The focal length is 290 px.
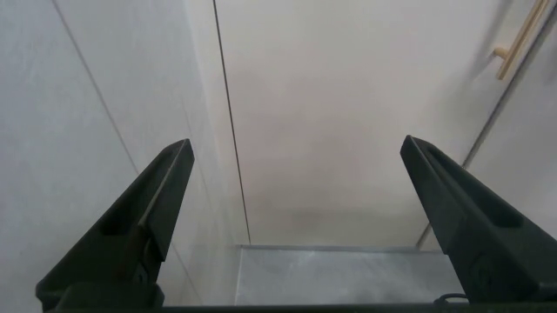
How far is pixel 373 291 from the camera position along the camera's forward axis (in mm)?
734

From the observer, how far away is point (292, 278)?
74.9 centimetres

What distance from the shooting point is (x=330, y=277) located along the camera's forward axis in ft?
2.462

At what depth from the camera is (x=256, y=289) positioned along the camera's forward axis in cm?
72.9

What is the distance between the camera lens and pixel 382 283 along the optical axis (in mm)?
749

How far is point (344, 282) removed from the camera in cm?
74.6

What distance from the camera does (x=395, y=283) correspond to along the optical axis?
0.754 m

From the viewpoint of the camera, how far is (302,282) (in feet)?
2.438

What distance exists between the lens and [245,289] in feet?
2.384
